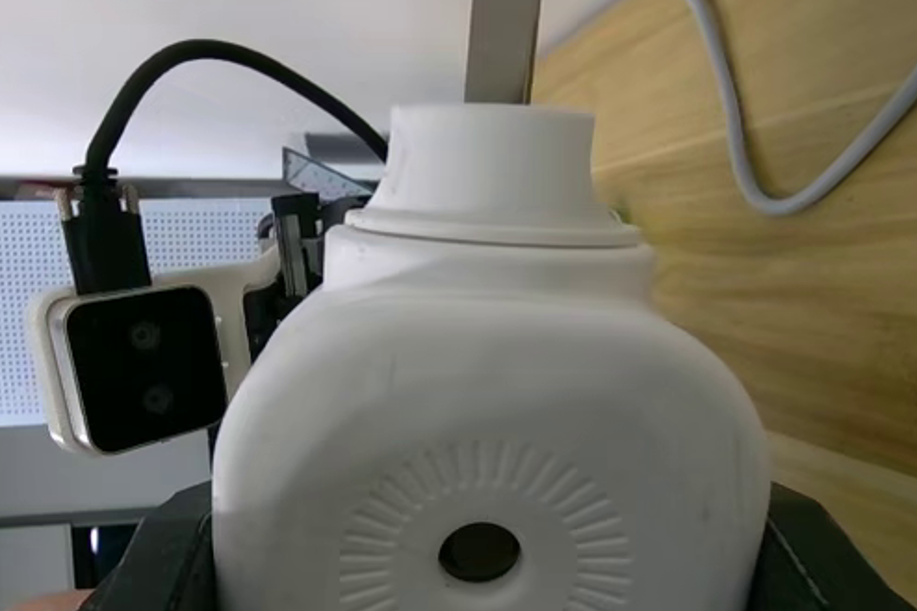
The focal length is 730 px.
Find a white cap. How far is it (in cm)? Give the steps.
Location: (479, 173)
Opposite edges: (492, 241), (499, 104)
Apparent span = sqrt((499 - 492)^2 + (241 - 104)^2) = 137 px
Physical span: about 1.3 cm
Depth = focal length * physical span / apparent span = 730 * 1.3 / 137 = 6.9 cm
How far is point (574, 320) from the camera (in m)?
0.069
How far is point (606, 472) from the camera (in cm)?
7.1
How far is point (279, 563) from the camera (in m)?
0.074
